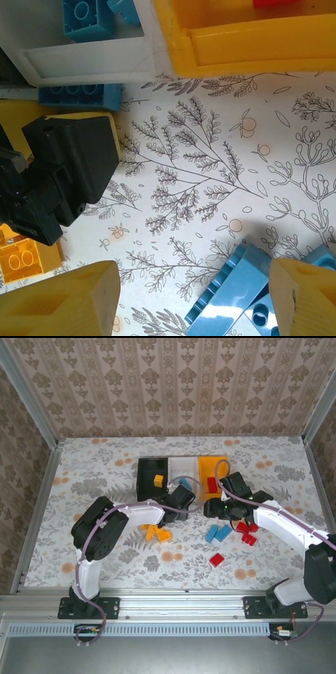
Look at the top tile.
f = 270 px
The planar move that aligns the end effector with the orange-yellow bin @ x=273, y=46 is 4.3 centimetres right and 6.9 centimetres up.
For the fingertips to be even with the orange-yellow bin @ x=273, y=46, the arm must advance 8.8 centimetres.
